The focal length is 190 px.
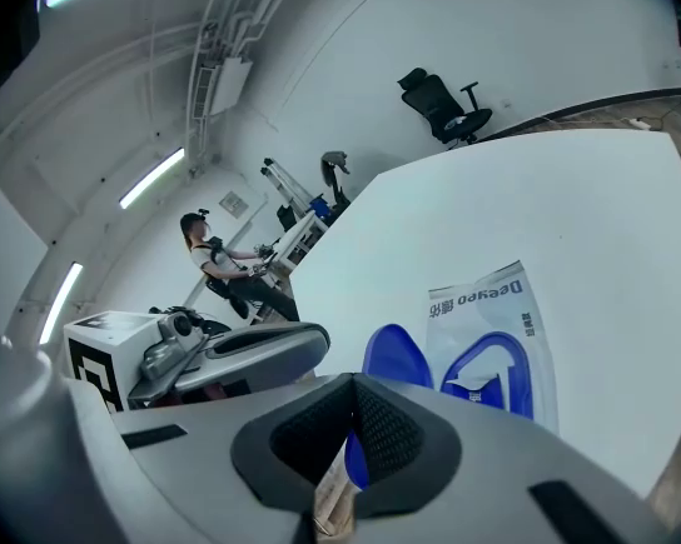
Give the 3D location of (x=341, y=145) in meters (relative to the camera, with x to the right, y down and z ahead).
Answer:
(-0.013, -1.882, 2.524)

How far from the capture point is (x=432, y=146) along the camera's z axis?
2011 millimetres

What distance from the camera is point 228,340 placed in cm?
14.0

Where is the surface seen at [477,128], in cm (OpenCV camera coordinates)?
(123.6, -135.7, 125.0)

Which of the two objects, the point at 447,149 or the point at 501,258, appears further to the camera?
the point at 447,149

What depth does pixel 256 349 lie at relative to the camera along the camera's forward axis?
114 millimetres

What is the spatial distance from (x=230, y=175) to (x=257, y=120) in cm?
152.8

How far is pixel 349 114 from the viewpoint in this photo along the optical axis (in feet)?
6.869

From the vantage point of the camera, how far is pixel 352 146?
8.098ft

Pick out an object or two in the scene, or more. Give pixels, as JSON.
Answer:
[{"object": "wet wipes pack", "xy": [491, 310]}]

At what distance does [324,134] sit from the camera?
245.9 centimetres

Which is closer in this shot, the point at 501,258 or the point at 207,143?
the point at 501,258

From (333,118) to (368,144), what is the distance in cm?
61.2

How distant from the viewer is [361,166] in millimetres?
2676

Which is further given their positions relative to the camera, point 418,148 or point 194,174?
point 194,174

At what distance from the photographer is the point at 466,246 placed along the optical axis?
22.2 centimetres

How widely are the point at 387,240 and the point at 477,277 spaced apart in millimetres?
219

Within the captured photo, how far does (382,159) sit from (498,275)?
284.4 centimetres
